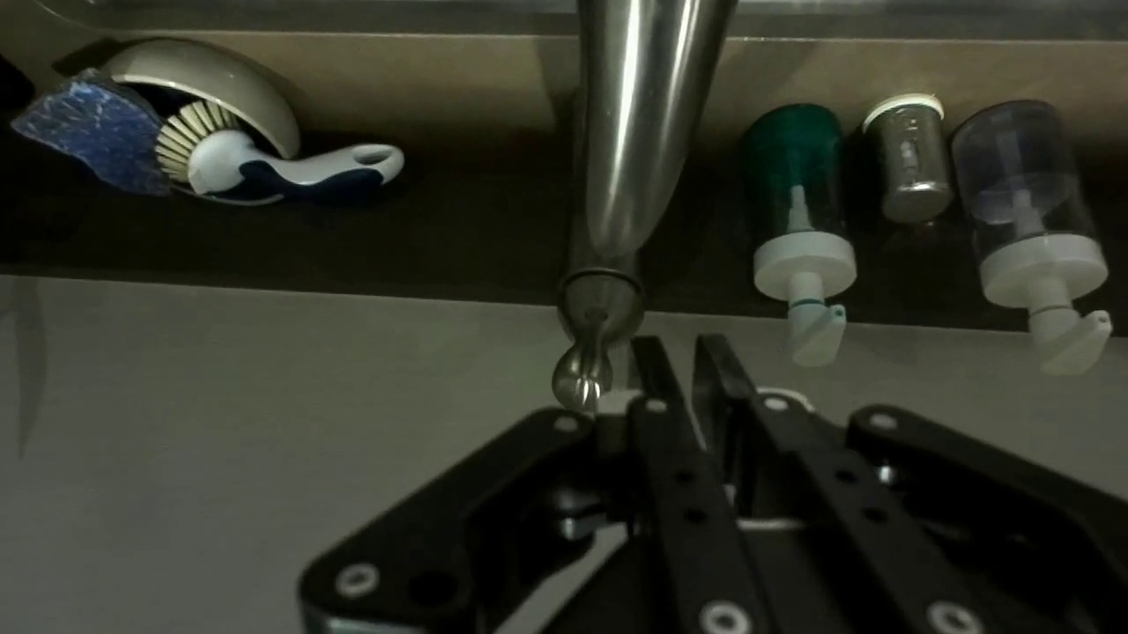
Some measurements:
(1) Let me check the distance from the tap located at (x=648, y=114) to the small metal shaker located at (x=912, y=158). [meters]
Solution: 0.276 m
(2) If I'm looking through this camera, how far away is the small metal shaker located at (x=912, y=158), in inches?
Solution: 15.4 in
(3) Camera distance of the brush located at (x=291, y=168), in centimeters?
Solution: 44.2 cm
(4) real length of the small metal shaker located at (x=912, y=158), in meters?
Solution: 0.081 m
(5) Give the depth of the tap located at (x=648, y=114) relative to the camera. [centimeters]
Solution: 18.9 cm
